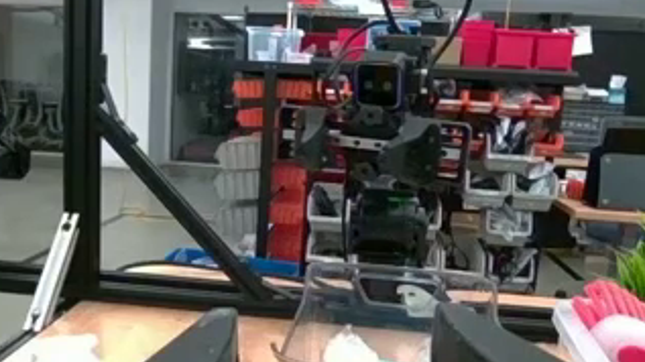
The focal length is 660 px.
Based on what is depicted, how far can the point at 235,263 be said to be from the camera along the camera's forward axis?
0.774 meters

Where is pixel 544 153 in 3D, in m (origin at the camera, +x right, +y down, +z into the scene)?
(0.719, -0.086, 2.216)

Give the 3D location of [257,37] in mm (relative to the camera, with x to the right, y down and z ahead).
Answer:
(-278, -595, 2754)

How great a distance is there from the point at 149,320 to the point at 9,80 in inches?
185.68

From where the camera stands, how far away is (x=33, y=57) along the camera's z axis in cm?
479.4

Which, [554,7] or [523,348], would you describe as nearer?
[523,348]

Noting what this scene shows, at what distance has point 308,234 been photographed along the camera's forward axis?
2.450m

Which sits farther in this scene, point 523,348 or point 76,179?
point 76,179

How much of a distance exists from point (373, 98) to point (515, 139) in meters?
1.689

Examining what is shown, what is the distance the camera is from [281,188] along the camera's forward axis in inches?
105.04

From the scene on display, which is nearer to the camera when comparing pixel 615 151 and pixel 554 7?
pixel 615 151

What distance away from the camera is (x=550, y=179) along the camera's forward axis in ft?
7.268

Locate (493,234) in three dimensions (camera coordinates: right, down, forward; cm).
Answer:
(56.4, 18.3, 223.0)

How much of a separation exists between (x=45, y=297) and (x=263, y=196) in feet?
6.445

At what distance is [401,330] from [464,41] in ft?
5.514

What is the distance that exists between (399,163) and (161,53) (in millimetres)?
4694

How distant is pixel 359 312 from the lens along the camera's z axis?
2.307ft

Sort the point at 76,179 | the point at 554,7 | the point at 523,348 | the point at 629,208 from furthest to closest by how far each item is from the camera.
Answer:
1. the point at 554,7
2. the point at 629,208
3. the point at 76,179
4. the point at 523,348

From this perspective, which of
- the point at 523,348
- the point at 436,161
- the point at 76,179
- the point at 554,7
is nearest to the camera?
the point at 523,348

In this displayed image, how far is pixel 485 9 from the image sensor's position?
4.820 metres

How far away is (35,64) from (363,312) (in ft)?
15.623

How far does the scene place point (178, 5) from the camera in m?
4.971

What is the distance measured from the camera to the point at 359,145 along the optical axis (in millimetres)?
628
